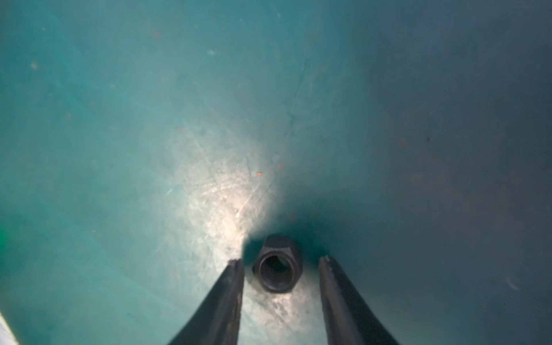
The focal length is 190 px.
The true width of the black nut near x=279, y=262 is 2.1 centimeters.
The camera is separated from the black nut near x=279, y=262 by 9.5 centimeters.
